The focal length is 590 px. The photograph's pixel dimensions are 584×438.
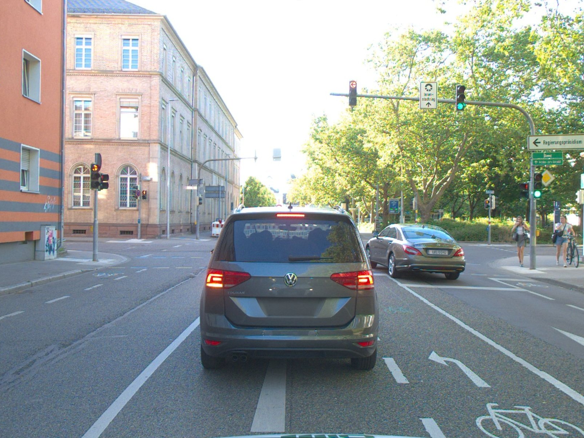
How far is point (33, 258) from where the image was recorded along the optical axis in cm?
1908

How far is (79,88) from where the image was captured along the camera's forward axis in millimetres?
37846

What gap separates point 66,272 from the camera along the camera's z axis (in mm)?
15703

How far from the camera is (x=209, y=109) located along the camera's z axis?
190 feet

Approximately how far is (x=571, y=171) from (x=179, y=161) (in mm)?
28700

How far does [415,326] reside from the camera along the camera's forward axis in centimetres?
855

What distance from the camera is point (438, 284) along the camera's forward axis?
14601 millimetres

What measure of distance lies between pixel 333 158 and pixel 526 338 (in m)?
59.1

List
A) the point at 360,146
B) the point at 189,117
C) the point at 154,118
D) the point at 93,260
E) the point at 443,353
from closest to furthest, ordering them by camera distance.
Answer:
the point at 443,353 → the point at 93,260 → the point at 154,118 → the point at 189,117 → the point at 360,146

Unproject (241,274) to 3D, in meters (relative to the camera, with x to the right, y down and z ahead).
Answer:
(-0.45, 0.48, 5.34)

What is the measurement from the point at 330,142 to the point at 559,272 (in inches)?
1844

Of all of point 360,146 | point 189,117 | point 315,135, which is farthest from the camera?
point 315,135

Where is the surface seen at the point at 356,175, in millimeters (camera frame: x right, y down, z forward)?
(6830, -4351, 61969)

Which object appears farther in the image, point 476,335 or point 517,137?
point 517,137

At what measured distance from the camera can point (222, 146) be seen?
224 feet

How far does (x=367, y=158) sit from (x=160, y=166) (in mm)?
28412

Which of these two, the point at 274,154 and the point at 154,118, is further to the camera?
the point at 274,154

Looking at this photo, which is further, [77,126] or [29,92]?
[77,126]

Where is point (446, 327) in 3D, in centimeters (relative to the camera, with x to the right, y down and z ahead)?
(222, 149, 850)

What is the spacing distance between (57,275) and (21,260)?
13.9 ft

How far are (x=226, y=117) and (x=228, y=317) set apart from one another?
2669 inches

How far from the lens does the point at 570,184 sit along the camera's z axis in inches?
1762

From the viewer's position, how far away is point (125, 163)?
124 feet
